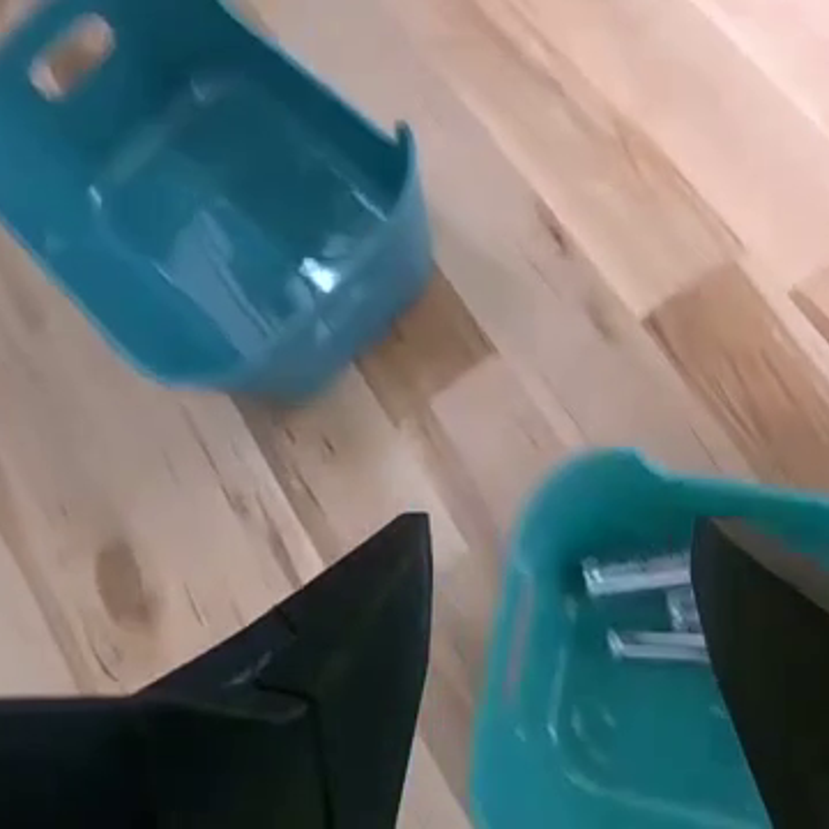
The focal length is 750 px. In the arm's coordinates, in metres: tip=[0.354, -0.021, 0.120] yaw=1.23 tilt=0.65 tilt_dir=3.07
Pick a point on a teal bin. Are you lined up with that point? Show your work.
Teal bin: at (604, 735)
Spot straight below the gripper: (617, 581)
Error right in the image ≈ -0.005 m
Error up in the image ≈ -0.044 m
Image right, in the arm's axes = (cos(yaw), sin(yaw)) = (cos(1.23), sin(1.23)) = (0.334, 0.942)
Image up, in the arm's axes = (-sin(yaw), cos(yaw)) = (-0.942, 0.334)
Move = error right × image right + error up × image up = -0.005 × (0.334, 0.942) + (-0.044) × (-0.942, 0.334) = (0.040, -0.019) m
New position = tip + move = (0.354, -0.021) + (0.040, -0.019) = (0.394, -0.040) m
Length of the move = √(0.040² + (-0.019)²) = 0.044 m
Lined up (within 0.02 m)? 0.044 ≥ 0.02, so no
